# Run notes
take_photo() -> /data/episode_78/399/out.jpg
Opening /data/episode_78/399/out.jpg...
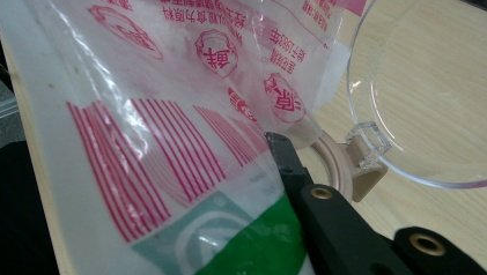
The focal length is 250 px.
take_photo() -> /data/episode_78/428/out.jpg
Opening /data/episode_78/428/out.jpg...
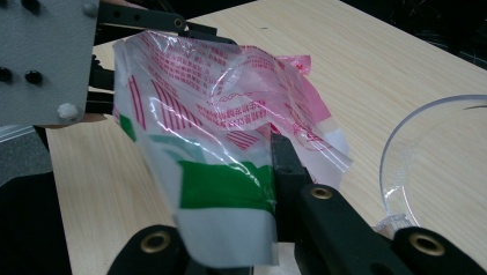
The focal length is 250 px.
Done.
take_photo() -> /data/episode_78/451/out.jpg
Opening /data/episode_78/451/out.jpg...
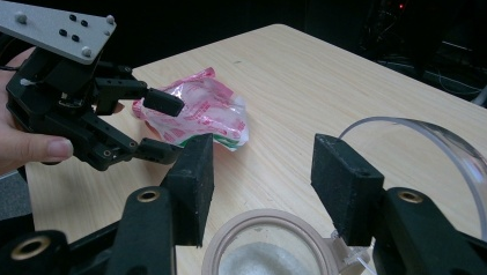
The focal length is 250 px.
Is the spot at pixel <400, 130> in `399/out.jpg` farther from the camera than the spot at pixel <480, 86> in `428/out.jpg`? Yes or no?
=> No.
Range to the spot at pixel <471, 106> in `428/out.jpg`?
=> 3.8 in.
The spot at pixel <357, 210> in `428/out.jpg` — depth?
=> 9.7 in.
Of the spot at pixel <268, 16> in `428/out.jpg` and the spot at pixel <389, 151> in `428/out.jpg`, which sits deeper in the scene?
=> The spot at pixel <268, 16> in `428/out.jpg`.
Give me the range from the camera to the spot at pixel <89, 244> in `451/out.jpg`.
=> 2.4 in.
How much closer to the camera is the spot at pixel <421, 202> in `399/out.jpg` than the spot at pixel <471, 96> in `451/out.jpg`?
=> 48.8 in.
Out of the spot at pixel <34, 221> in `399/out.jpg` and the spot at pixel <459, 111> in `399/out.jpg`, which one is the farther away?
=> The spot at pixel <34, 221> in `399/out.jpg`.
